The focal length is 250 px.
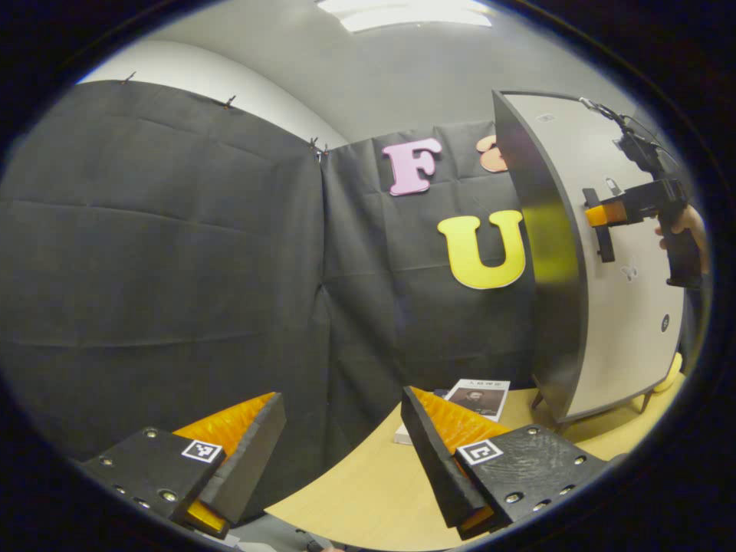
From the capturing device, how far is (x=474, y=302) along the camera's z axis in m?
0.849

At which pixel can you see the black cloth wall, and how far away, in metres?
(159, 254), 0.482 metres

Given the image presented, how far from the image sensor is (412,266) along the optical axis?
37.81 inches

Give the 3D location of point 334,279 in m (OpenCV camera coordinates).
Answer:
(-0.143, 0.017, 1.045)

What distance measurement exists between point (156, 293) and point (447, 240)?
99.6 centimetres

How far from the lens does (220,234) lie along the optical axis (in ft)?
2.198

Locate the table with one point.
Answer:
[360,498]

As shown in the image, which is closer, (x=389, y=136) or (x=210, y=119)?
(x=210, y=119)

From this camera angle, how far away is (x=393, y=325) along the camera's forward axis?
964 millimetres

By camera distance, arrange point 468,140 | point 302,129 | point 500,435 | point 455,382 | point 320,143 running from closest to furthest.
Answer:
1. point 500,435
2. point 455,382
3. point 468,140
4. point 320,143
5. point 302,129

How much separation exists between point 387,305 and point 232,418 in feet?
2.950

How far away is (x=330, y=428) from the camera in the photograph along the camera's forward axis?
36.70 inches

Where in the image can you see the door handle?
(599, 231)

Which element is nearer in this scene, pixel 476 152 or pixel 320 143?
pixel 476 152

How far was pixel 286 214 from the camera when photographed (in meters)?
0.953

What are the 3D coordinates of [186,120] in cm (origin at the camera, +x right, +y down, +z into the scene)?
(-64.1, -66.4, 53.0)

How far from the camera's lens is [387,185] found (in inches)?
41.38

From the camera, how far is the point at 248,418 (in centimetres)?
9.5

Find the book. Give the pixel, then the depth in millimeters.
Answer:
(478, 395), 551 millimeters

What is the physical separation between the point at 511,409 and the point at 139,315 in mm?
1118

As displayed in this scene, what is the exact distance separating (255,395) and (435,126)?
1.555m
